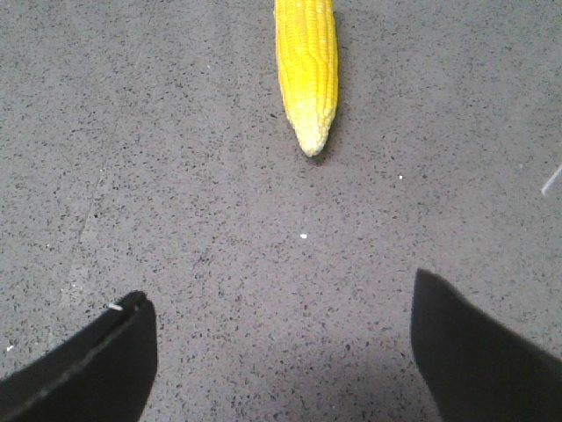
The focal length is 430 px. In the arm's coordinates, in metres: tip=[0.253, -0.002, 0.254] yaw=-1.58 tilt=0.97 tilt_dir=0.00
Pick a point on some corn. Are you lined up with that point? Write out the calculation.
Corn: at (307, 71)
Spot straight below the gripper: (293, 412)
Gap right in the picture ~ 0.018 m
Gap up in the picture ~ 0.220 m
Picture right, in the arm's axes = (cos(yaw), sin(yaw)) = (cos(-1.58), sin(-1.58)) = (-0.009, -1.000)
Picture up, in the arm's axes = (-sin(yaw), cos(yaw)) = (1.000, -0.009)
Move = gap right * picture right + gap up * picture up = 0.018 * (-0.009, -1.000) + 0.220 * (1.000, -0.009) = (0.220, -0.020) m
Target = tip + move = (0.253, -0.002) + (0.220, -0.020) = (0.473, -0.022) m
Length of the move = sqrt(0.220**2 + (-0.020)**2) = 0.221 m
Lined up (within 0.02 m)? 0.221 >= 0.02, so no
